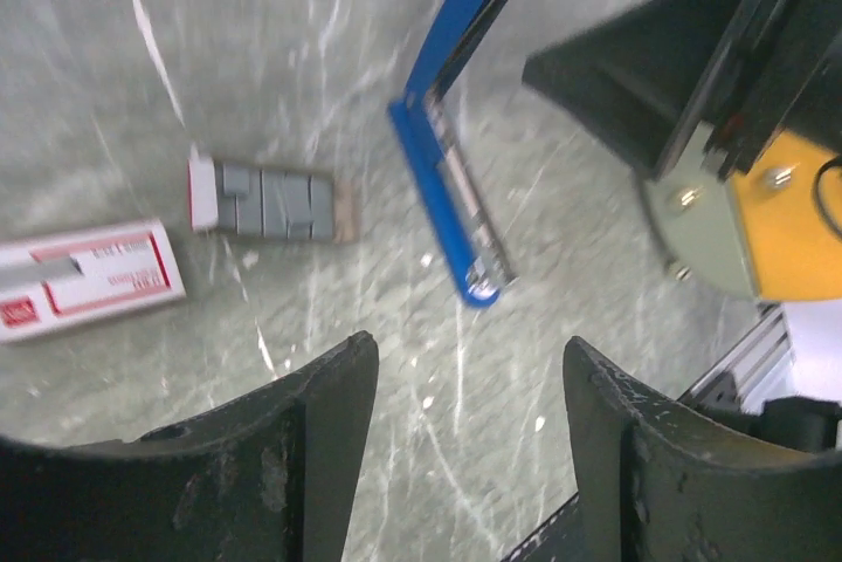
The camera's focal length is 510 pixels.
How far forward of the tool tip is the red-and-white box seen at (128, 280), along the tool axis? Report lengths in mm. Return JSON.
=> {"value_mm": 60}
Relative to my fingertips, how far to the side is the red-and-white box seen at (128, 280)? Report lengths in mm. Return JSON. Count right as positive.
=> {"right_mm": -156}
